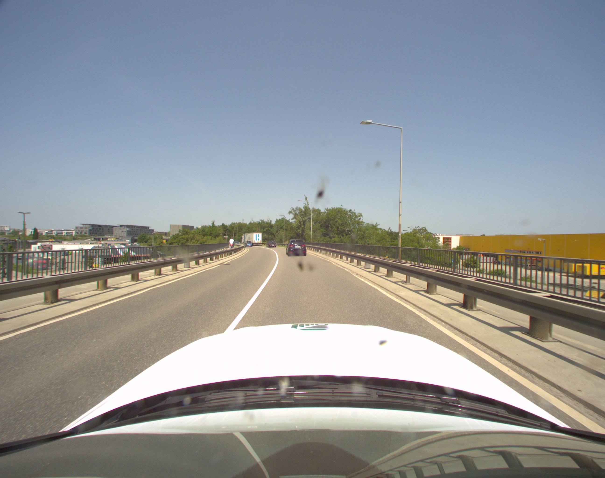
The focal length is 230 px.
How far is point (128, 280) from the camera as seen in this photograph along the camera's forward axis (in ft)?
26.7

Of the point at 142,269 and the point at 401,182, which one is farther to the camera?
the point at 401,182

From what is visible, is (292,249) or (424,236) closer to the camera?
(292,249)

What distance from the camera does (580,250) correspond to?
75509 mm

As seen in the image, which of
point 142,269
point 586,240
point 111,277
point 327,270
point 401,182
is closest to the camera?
point 111,277

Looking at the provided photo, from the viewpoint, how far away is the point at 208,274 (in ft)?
34.9

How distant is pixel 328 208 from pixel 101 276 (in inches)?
1925

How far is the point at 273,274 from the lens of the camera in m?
9.96

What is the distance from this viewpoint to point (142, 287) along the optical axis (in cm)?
740

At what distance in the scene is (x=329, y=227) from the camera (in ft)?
139

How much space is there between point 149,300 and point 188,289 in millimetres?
1337

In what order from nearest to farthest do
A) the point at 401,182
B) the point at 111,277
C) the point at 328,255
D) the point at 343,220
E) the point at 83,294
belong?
1. the point at 83,294
2. the point at 111,277
3. the point at 401,182
4. the point at 328,255
5. the point at 343,220

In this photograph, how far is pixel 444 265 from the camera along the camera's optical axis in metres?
9.47

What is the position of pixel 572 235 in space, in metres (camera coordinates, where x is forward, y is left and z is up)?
(77.87, -91.47, 0.80)

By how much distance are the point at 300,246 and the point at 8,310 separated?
55.5 feet

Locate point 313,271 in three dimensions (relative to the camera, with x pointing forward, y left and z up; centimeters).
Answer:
(1077, -34, -160)

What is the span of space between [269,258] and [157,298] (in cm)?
1301

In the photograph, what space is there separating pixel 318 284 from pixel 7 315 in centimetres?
703

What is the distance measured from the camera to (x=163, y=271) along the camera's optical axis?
10.2 m

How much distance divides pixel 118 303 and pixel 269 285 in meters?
4.00

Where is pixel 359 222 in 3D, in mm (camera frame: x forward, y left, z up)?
(43222, -10033, 2806)

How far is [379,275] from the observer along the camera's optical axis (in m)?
8.99
